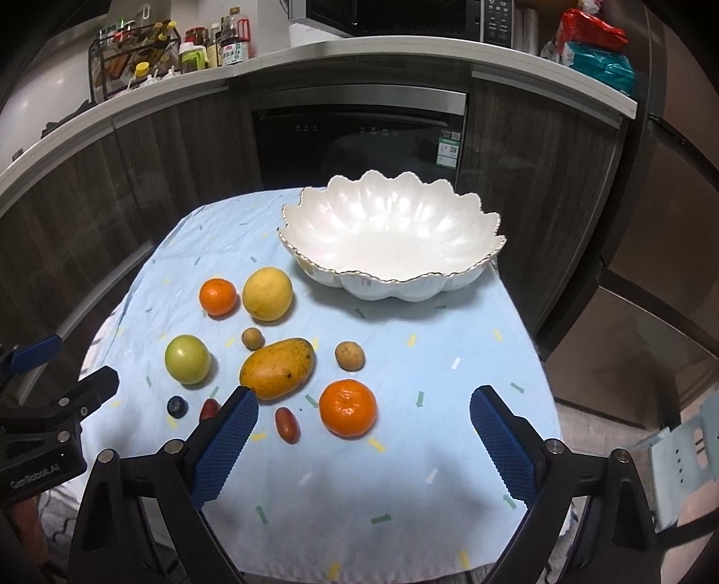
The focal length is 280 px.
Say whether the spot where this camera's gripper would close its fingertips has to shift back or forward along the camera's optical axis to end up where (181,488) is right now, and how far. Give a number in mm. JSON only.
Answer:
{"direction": "back", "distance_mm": 82}

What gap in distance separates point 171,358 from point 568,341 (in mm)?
734

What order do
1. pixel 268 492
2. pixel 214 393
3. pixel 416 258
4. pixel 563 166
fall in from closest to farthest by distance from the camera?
pixel 268 492 < pixel 214 393 < pixel 416 258 < pixel 563 166

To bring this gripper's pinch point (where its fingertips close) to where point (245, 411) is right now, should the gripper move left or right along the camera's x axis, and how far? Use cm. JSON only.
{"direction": "left", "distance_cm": 4.7}

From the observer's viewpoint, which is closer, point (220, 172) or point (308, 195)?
point (308, 195)

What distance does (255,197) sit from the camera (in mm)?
521

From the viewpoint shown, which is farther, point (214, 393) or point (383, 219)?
point (383, 219)

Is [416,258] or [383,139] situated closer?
[416,258]

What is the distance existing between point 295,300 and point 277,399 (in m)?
0.126

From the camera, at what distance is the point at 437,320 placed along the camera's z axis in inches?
11.50

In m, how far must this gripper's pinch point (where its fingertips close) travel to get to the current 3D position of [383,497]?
0.113

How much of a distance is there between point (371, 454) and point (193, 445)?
161 millimetres

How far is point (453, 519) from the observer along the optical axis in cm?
15.4

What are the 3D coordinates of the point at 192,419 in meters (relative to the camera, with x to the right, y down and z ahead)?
(-0.160, 0.104, 0.209)

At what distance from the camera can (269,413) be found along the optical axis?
8.69 inches

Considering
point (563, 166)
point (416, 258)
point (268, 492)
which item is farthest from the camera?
point (563, 166)

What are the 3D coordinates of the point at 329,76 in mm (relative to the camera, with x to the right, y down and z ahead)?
(-78, -536, 468)

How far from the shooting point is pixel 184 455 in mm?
61

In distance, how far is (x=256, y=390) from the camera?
21.0 cm

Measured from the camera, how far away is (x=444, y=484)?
0.175 metres

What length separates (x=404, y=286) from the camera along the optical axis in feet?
0.825

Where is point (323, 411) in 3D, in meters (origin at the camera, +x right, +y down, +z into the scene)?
(-0.031, 0.078, 0.200)

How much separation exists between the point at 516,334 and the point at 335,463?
226mm

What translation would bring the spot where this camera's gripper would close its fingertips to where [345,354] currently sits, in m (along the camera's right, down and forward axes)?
(-0.017, 0.003, 0.113)

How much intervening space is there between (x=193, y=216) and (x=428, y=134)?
523 mm

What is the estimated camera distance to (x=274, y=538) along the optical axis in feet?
0.476

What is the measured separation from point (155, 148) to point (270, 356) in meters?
0.639
